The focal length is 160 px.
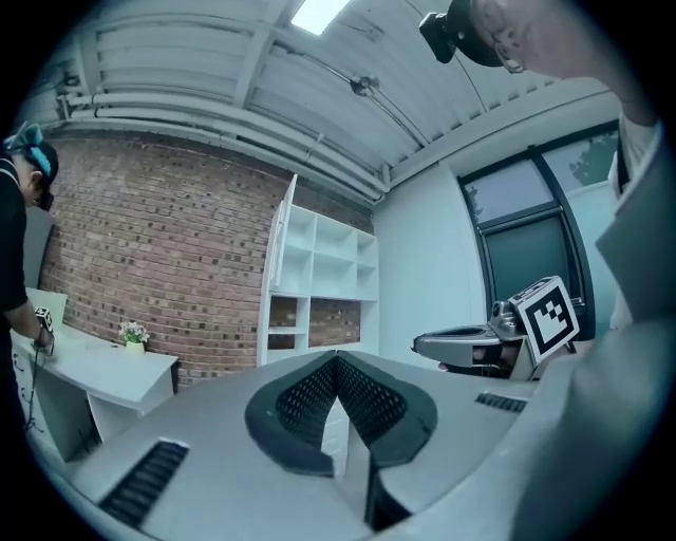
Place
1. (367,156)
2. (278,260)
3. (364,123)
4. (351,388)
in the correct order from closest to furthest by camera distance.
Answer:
(351,388), (278,260), (364,123), (367,156)

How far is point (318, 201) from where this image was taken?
5.394 feet

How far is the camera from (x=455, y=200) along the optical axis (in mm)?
1239

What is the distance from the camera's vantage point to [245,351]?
3.371ft

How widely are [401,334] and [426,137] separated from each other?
2131 millimetres

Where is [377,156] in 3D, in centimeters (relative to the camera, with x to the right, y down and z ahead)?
(47.5, -136.8, 165.8)

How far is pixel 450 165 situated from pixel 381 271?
1.416m

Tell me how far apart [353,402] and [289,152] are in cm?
168.8

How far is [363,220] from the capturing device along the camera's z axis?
2.020m

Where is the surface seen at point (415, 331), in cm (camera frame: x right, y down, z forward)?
(75.1, 59.2, 140.4)

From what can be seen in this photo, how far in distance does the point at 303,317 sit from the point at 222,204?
111.5 centimetres

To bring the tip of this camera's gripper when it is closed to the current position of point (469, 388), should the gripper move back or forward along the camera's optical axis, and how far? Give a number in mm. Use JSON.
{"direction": "back", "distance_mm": 67}

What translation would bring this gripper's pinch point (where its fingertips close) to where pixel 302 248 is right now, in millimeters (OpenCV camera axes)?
(-258, -205, 994)

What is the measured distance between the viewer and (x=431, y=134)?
1.252 meters

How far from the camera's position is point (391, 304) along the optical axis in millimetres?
1683

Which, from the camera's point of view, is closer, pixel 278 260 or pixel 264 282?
pixel 278 260

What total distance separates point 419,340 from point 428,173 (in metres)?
1.986

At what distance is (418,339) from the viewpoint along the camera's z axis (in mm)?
182

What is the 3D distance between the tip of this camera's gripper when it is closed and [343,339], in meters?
1.581

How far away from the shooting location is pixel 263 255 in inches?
48.56

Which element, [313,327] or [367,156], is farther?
[367,156]

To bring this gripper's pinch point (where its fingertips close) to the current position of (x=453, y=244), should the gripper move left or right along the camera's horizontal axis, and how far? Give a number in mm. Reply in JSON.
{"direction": "right", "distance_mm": 1024}

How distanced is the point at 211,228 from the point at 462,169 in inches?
97.03

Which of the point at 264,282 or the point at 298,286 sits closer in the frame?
the point at 264,282

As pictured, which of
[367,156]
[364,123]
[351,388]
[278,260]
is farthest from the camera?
[367,156]

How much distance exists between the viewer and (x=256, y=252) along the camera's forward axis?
120.1 cm

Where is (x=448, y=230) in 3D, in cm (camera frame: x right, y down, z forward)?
(102.3, -36.7, 129.0)
